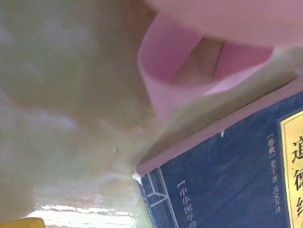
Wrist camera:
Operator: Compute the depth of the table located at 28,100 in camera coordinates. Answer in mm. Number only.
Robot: 96
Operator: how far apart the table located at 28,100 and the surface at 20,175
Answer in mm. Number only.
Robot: 26
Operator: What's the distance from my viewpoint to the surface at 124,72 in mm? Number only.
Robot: 112
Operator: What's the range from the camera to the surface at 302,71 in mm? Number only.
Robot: 176
